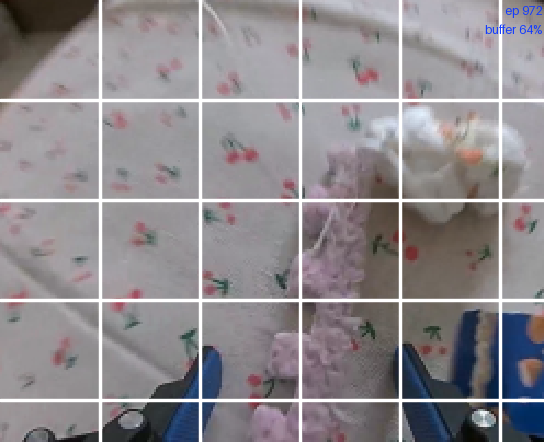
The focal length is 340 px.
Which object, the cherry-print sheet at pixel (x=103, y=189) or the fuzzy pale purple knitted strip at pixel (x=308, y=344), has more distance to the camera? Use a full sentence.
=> In this photo, of the cherry-print sheet at pixel (x=103, y=189) and the fuzzy pale purple knitted strip at pixel (x=308, y=344), the more distant one is the cherry-print sheet.
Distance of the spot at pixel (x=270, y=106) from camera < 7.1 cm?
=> no
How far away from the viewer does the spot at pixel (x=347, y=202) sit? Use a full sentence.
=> Looking through the camera, the spot at pixel (x=347, y=202) is about 12.2 cm away.
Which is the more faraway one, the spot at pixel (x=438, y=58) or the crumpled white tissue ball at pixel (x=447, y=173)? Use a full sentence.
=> When the spot at pixel (x=438, y=58) and the crumpled white tissue ball at pixel (x=447, y=173) are compared by camera distance, the farther is the spot at pixel (x=438, y=58).
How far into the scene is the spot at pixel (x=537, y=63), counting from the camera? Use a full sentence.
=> The estimated depth of the spot at pixel (x=537, y=63) from the camera is 15.7 cm.
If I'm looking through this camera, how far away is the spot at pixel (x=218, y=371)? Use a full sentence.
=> Looking through the camera, the spot at pixel (x=218, y=371) is about 11.3 cm away.
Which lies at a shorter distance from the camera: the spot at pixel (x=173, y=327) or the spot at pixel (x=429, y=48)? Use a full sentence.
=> Between the spot at pixel (x=429, y=48) and the spot at pixel (x=173, y=327), the nearer to the camera turns out to be the spot at pixel (x=173, y=327).
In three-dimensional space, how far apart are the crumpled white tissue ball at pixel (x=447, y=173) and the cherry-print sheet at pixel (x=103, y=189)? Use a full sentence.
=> As the crow flies, the crumpled white tissue ball at pixel (x=447, y=173) to the cherry-print sheet at pixel (x=103, y=189) is 15.2 cm.
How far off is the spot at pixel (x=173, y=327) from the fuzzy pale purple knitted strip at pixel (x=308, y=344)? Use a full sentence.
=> A string stretched from the fuzzy pale purple knitted strip at pixel (x=308, y=344) to the spot at pixel (x=173, y=327) would measure 5.5 cm.
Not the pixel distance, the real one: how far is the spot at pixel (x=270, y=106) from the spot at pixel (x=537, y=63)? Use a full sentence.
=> distance from the spot at pixel (x=270, y=106) to the spot at pixel (x=537, y=63) is roughly 17.8 cm
